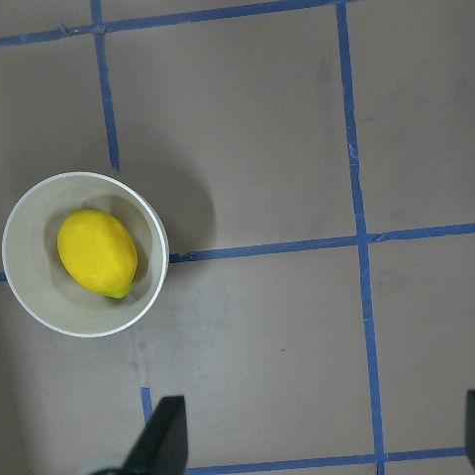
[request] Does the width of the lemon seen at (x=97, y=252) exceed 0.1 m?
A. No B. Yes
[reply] A.
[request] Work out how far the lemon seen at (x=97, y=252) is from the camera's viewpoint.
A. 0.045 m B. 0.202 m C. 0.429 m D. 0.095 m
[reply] C.
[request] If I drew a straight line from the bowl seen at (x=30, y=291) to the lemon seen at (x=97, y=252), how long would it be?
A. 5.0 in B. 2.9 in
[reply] B.
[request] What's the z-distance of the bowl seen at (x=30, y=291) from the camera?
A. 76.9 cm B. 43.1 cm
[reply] B.
